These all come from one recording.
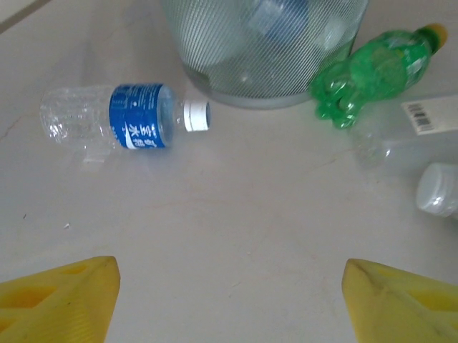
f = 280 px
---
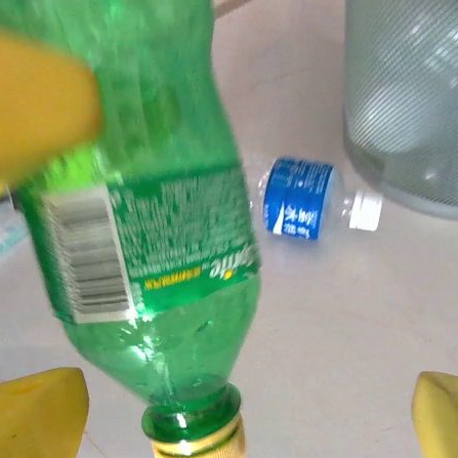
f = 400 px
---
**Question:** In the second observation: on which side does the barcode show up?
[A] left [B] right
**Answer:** A

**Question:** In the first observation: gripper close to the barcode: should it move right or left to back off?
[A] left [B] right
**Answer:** A

